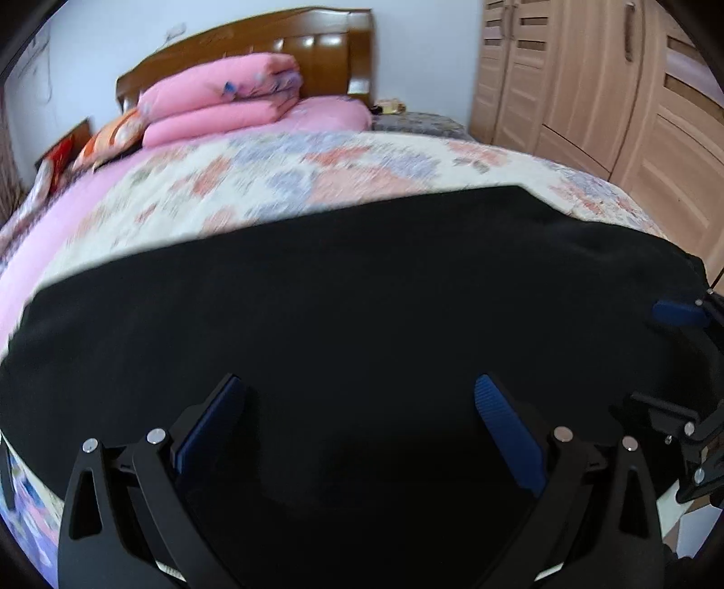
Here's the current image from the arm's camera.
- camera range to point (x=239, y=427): 10.4 cm
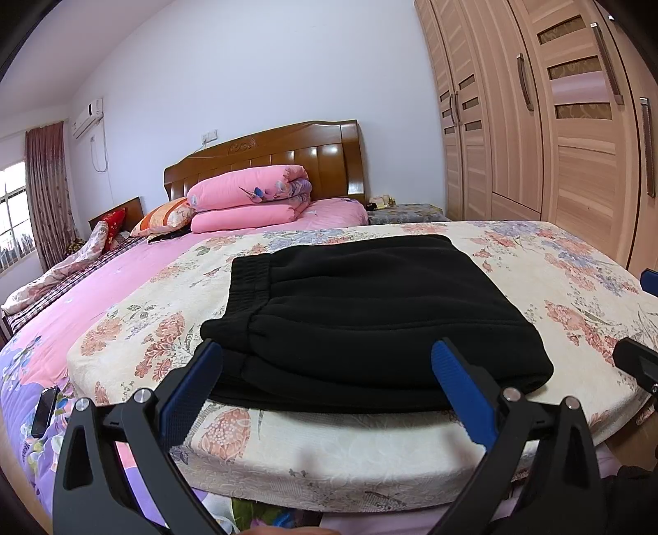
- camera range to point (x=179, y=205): 144.5 cm
